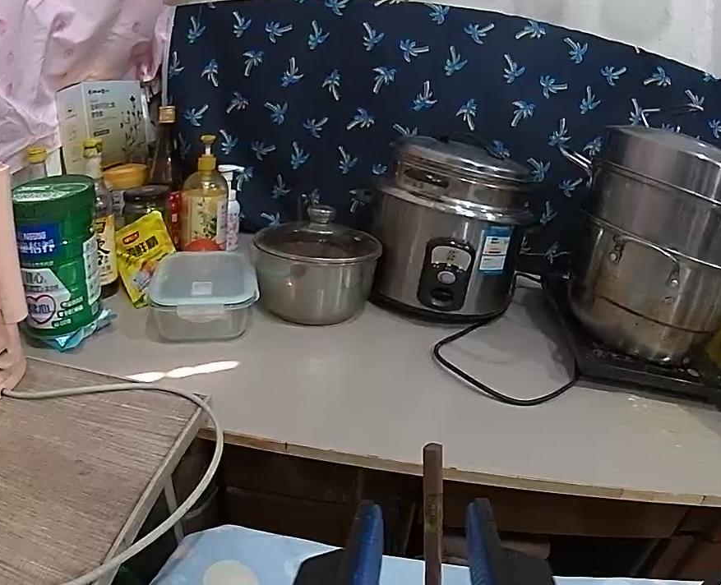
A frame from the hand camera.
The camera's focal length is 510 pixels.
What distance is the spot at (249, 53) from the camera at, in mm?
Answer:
Somewhere near 923 mm.
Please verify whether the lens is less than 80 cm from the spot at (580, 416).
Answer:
yes
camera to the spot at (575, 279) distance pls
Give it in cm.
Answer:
The spot at (575, 279) sits about 72.2 cm away.
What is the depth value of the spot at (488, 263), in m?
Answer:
It's about 0.724 m away.
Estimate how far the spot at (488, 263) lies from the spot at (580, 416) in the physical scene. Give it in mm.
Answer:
~262 mm
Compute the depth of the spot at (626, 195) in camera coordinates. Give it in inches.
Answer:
Around 24.1 in.
